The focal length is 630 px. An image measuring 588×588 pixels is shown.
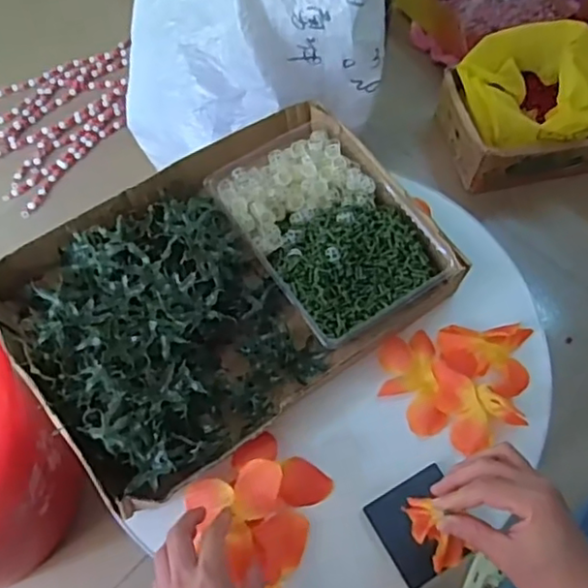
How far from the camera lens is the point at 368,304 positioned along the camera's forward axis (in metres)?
0.632

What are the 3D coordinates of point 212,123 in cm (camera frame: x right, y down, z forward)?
(-12.2, -26.0, 95.6)

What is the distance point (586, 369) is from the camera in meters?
0.972

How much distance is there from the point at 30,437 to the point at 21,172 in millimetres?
622

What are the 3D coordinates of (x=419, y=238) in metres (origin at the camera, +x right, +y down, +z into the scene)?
(0.132, -0.058, 0.649)

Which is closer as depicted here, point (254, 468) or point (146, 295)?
point (254, 468)

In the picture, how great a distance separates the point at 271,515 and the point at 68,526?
0.415m

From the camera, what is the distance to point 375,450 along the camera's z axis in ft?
1.968

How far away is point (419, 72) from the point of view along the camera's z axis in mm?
1224

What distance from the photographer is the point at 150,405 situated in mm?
558

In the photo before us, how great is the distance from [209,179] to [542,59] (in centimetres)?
71.7

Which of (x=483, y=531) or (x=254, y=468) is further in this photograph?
(x=254, y=468)

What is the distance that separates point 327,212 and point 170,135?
0.427 m

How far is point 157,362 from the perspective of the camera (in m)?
0.576

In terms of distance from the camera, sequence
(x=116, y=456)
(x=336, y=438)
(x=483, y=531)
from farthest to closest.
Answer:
(x=336, y=438)
(x=116, y=456)
(x=483, y=531)

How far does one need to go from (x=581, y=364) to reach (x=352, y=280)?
0.530 meters

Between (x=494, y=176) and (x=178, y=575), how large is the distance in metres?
0.825

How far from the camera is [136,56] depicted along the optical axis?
997 mm

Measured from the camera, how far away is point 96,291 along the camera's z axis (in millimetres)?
625

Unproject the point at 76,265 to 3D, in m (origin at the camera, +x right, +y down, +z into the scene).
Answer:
(-0.219, -0.029, 0.642)

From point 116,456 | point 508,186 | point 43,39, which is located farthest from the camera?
point 43,39

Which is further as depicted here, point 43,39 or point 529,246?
point 43,39

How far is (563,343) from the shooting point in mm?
993
